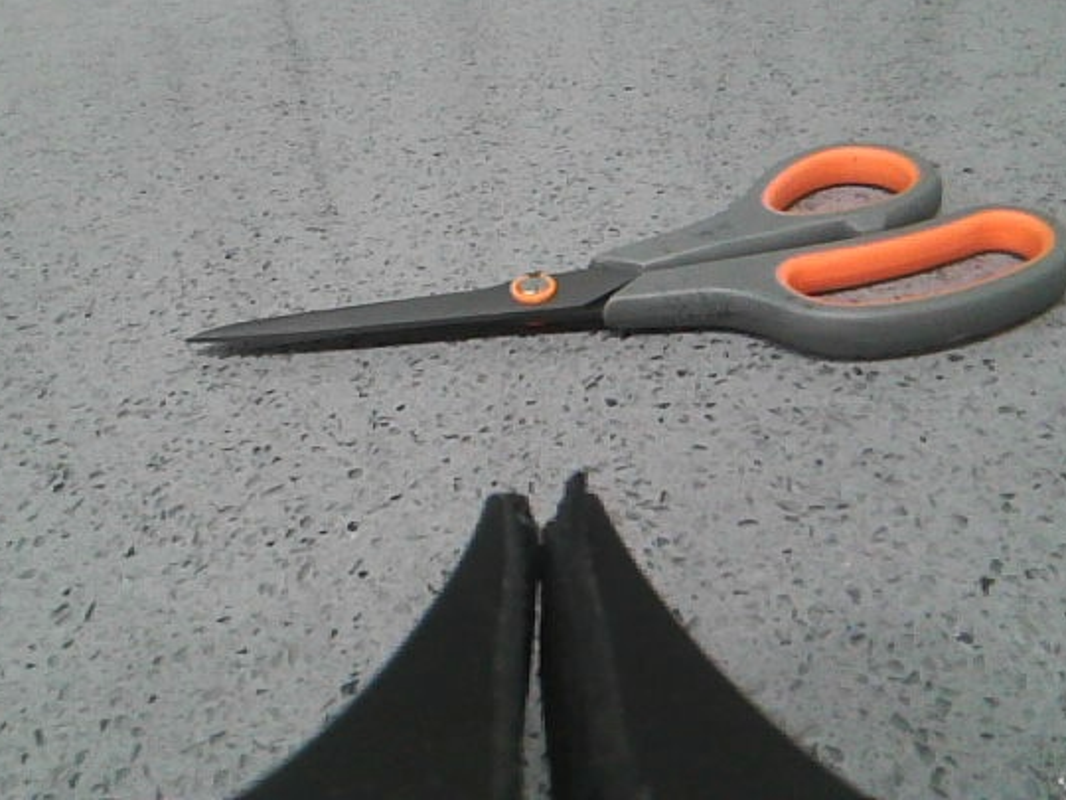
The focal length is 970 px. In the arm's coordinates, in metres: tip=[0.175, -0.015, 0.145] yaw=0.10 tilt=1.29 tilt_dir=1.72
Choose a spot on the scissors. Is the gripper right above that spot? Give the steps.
Scissors: at (699, 277)
Spot straight below the gripper: (567, 749)
Gap right in the image ≈ 0.032 m
Gap up in the image ≈ 0.103 m
Image right, in the arm's axes = (cos(yaw), sin(yaw)) = (cos(0.10), sin(0.10)) = (0.995, 0.100)
Image up, in the arm's axes = (-sin(yaw), cos(yaw)) = (-0.100, 0.995)
Move = gap right × image right + gap up × image up = 0.032 × (0.995, 0.100) + 0.103 × (-0.100, 0.995) = (0.022, 0.106) m
Target = tip + move = (0.175, -0.015) + (0.022, 0.106) = (0.197, 0.091) m
Length of the move = √(0.022² + 0.106²) = 0.108 m
Lined up (within 0.02 m)? 0.108 ≥ 0.02, so no
